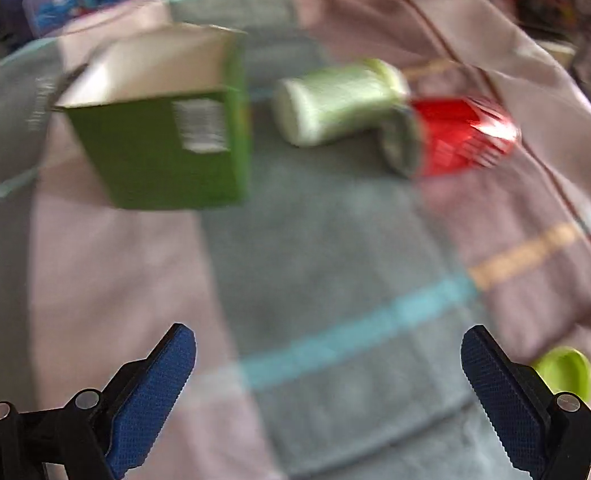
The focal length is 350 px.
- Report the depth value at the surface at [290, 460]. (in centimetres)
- Somewhere near 15.5 cm.
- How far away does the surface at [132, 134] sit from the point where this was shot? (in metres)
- Its depth is about 0.163 m.
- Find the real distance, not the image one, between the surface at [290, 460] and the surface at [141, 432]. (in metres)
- roughly 0.111 m
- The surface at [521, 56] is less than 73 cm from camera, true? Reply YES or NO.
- YES.
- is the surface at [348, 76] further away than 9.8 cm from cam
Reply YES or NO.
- YES.
